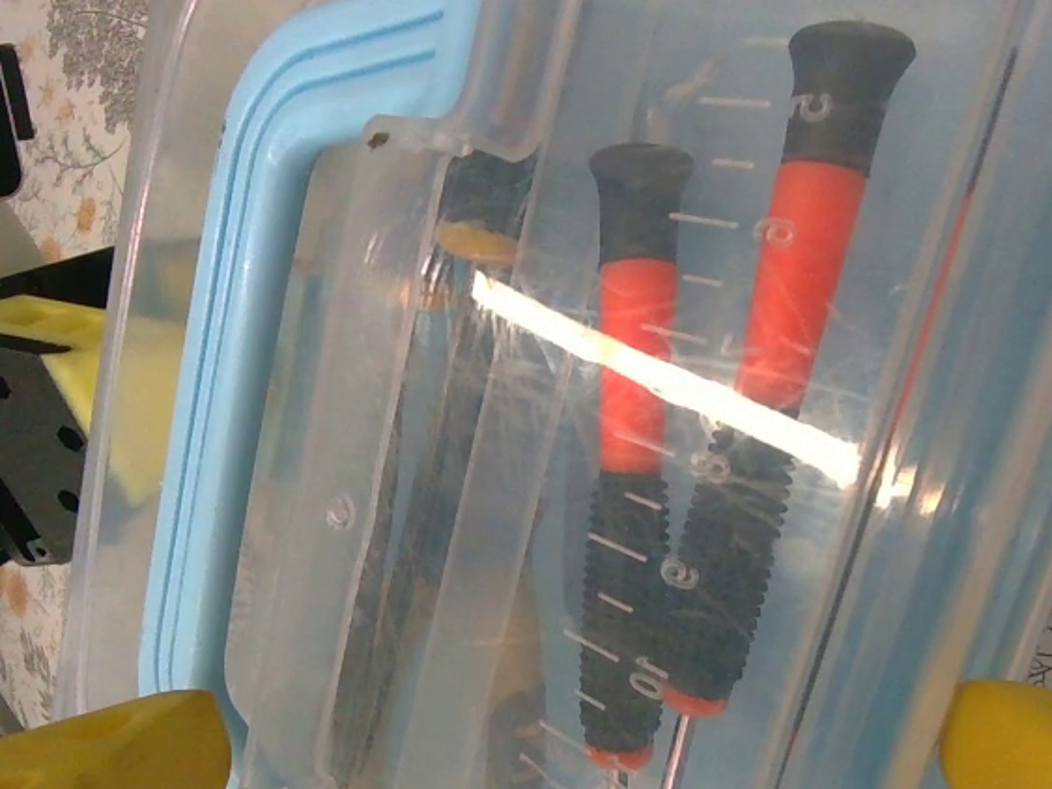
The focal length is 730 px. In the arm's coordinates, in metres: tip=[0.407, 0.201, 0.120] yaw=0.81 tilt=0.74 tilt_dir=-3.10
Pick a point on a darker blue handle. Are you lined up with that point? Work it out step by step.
Darker blue handle: pixel (212, 462)
Spot straight below the gripper: (658, 684)
Error right in the picture ≈ -0.066 m
Error up in the picture ≈ 0.035 m
Picture right, in the arm's axes = (cos(yaw), sin(yaw)) = (cos(0.81), sin(0.81)) = (0.689, 0.724)
Picture up, in the arm's axes = (-sin(yaw), cos(yaw)) = (-0.724, 0.689)
Move = error right · picture right + error up · picture up = -0.066 · (0.689, 0.724) + 0.035 · (-0.724, 0.689) = (-0.071, -0.024) m
Goal = tip + move = (0.407, 0.201) + (-0.071, -0.024) = (0.336, 0.177) m
Distance to move = √((-0.071)² + (-0.024)²) = 0.075 m
Lined up (within 0.02 m)? 0.075 ≥ 0.02, so no
